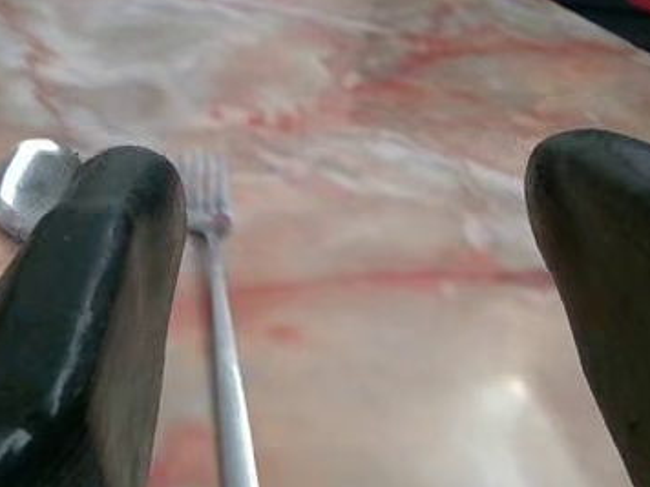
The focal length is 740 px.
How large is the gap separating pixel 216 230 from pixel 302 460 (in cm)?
12.0

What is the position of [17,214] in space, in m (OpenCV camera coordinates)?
(-0.120, -0.011, 0.279)

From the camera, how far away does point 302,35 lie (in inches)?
22.85

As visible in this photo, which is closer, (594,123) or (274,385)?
(274,385)

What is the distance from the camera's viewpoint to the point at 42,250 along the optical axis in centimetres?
6.7

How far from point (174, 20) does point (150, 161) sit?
501 mm

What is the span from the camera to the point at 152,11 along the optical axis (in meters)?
0.568

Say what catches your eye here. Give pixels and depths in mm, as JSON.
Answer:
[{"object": "fork", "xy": [223, 367], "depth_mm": 243}, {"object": "spoon", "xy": [31, 185], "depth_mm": 288}]

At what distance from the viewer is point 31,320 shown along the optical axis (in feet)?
0.195

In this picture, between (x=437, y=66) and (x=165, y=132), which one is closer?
(x=165, y=132)

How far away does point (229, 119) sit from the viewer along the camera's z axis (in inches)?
16.21

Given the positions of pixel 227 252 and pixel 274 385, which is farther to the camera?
pixel 227 252

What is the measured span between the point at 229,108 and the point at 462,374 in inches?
9.02

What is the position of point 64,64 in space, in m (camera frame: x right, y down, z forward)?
(-0.163, -0.111, 0.442)

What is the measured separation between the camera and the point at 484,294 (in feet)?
1.015

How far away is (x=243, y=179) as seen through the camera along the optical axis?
356 mm

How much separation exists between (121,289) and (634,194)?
54 mm

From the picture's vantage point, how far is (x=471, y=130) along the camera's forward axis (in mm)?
461
